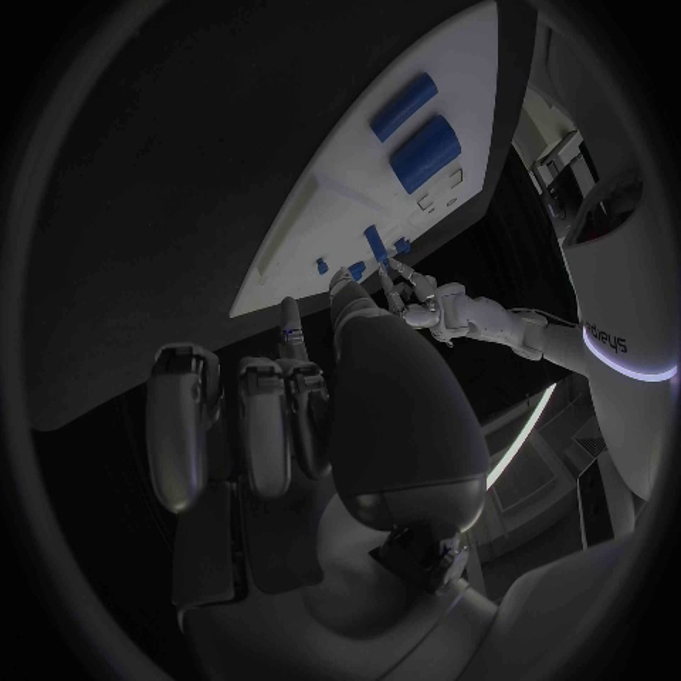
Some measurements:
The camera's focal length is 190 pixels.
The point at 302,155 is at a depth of 10.0cm.
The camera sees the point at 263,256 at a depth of 16.5cm.
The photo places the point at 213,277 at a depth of 15.8cm.
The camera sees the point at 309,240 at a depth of 18.0cm.
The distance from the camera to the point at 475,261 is 103.5cm.
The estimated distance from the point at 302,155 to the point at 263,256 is 8.6cm.
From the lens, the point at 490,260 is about 105.8cm away.
